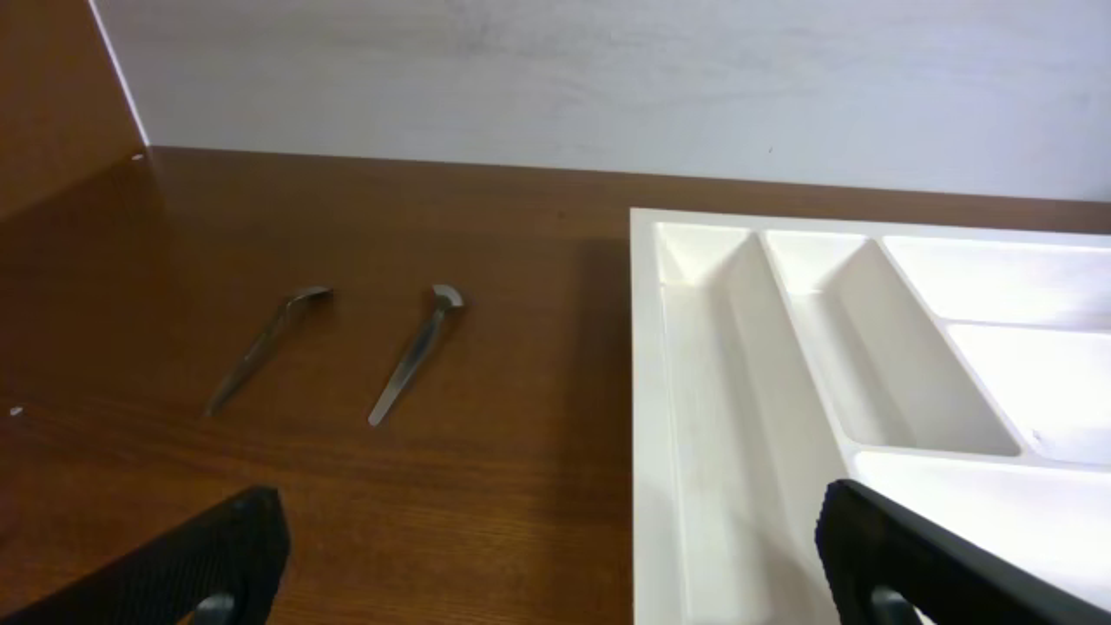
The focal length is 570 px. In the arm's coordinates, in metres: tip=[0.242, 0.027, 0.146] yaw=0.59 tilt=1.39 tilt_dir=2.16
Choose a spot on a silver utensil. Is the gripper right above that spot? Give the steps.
Silver utensil: pixel (306, 294)
Where the gripper would land: below the image
Offset right in the image ≈ -0.184 m
Offset up in the image ≈ 0.284 m
Image right, in the arm's axes = (cos(yaw), sin(yaw)) = (cos(0.59), sin(0.59)) = (0.831, 0.556)
Image up, in the arm's axes = (-sin(yaw), cos(yaw)) = (-0.556, 0.831)
Move = offset right * image right + offset up * image up = -0.184 * (0.831, 0.556) + 0.284 * (-0.556, 0.831) = (-0.311, 0.134) m
New position = tip + move = (0.242, 0.027) + (-0.311, 0.134) = (-0.069, 0.161) m
Distance to move = sqrt((-0.311)^2 + 0.134^2) = 0.339 m
Lined up (within 0.02 m)? 0.339 >= 0.02, so no
